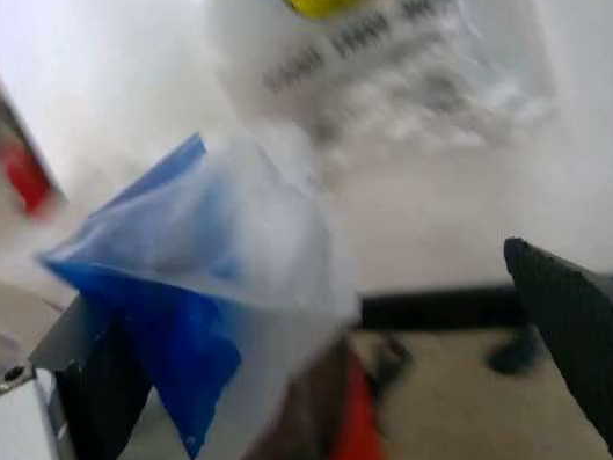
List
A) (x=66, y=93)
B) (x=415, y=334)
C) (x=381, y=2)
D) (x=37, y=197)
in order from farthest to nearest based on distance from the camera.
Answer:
(x=37, y=197) > (x=66, y=93) > (x=415, y=334) > (x=381, y=2)

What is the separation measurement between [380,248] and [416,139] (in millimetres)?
132

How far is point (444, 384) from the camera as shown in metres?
0.453

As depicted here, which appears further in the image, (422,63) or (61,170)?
(61,170)

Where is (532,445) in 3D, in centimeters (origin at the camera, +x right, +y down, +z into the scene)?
(21.7, 15.5, 35.4)

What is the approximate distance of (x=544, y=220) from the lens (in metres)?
0.391

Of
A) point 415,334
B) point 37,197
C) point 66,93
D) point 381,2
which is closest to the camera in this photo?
point 381,2

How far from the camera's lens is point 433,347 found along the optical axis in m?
0.488

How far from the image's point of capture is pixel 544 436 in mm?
353

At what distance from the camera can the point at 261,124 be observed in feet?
1.603

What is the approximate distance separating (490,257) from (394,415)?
0.185 m

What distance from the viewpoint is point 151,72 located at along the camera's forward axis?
589 millimetres

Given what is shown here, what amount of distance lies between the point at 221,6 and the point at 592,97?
1.260 feet

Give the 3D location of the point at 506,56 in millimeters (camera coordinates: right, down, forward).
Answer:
(179, -116, 335)

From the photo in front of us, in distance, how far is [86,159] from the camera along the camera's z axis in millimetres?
790

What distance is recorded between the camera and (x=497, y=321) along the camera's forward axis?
17.83 inches

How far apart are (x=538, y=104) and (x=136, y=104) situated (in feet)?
1.918

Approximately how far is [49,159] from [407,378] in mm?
869

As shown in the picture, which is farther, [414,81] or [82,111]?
[82,111]

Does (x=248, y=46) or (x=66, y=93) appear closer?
(x=248, y=46)

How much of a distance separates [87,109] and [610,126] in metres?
0.793

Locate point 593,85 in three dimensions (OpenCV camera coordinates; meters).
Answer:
(0.252, -0.095, 0.328)

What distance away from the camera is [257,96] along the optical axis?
476 mm
